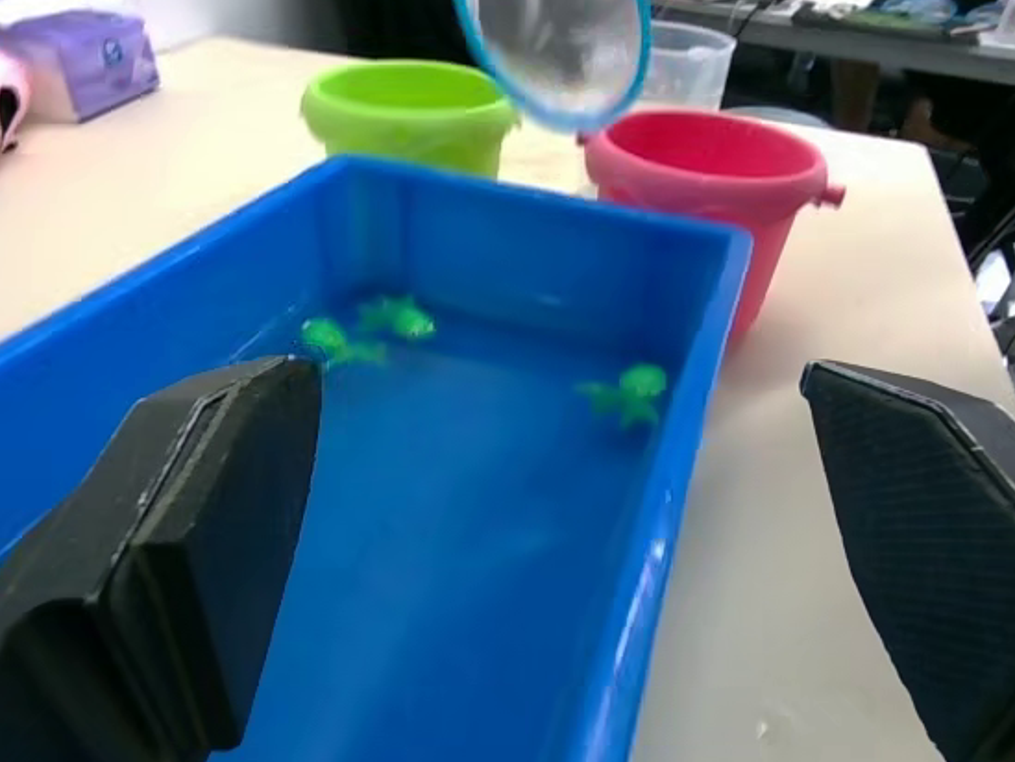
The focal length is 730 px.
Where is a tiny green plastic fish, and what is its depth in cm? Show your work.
Location: (396, 317)
Opposite edges: (361, 318), (429, 318)
Apparent size = 429 - 361 = 68 px
True size ≈ 3.2 cm
Depth = focal length × true size / apparent size = 730 × 3.2 / 68 = 34.4 cm
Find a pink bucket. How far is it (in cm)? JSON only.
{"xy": [638, 174], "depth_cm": 30.5}
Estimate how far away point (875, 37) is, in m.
1.081
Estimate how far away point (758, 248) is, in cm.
32.0
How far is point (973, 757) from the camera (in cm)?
6.6
